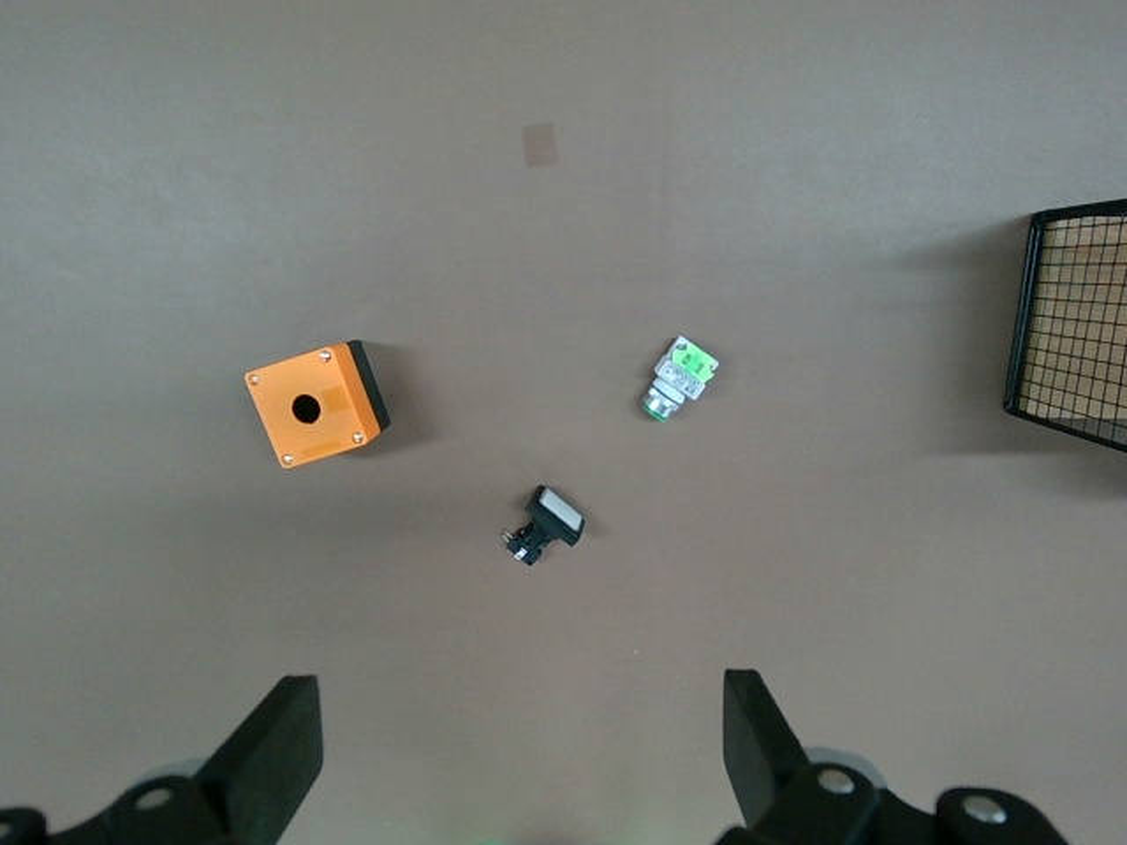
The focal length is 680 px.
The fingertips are forty-one centimetres off the tabletop.
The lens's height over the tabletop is fifty-five centimetres.
